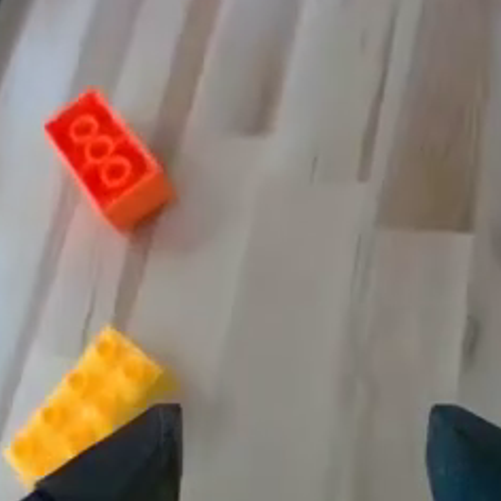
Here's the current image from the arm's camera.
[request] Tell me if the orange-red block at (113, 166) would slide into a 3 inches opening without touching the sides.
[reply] yes
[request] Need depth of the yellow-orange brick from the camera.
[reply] 10.3 inches
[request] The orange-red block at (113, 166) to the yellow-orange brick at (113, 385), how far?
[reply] 4.0 inches
